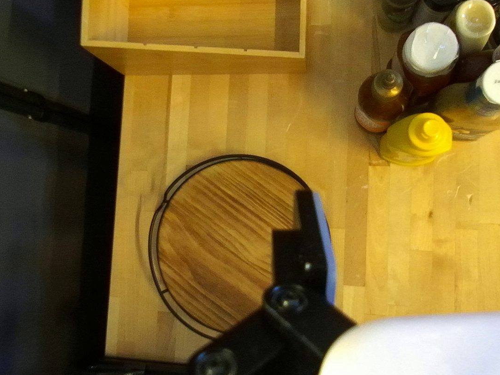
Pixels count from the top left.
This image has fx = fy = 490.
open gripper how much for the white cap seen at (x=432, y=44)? 0.053 m
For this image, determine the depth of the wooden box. 0.701 m
